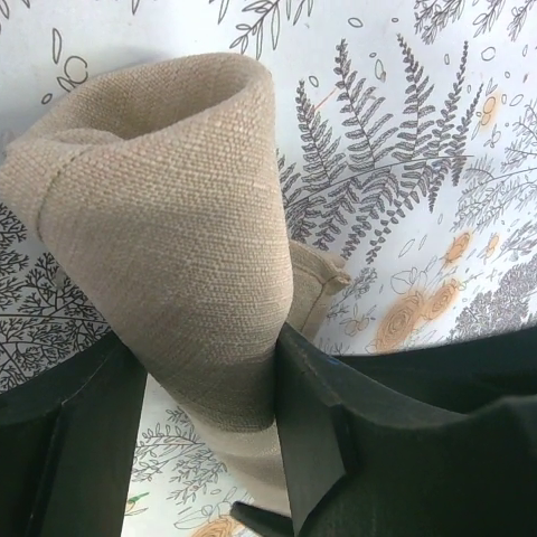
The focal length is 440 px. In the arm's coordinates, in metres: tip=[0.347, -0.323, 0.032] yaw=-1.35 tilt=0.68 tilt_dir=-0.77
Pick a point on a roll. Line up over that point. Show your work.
Roll: at (162, 201)
Spot straight below the gripper: (205, 325)
Gap right in the image ≈ -0.028 m
Gap up in the image ≈ 0.059 m
Image right, in the arm's axes = (cos(yaw), sin(yaw)) = (cos(-1.35), sin(-1.35)) = (0.219, -0.976)
Image up, in the arm's axes = (-sin(yaw), cos(yaw)) = (0.976, 0.219)
Move = gap right × image right + gap up × image up = -0.028 × (0.219, -0.976) + 0.059 × (0.976, 0.219) = (0.051, 0.040) m
New position = tip + move = (0.347, -0.323) + (0.051, 0.040) = (0.398, -0.283) m
Distance to move = √(0.051² + 0.040²) = 0.065 m
Lined up before the move (within 0.02 m)? 0.065 ≥ 0.02, so no
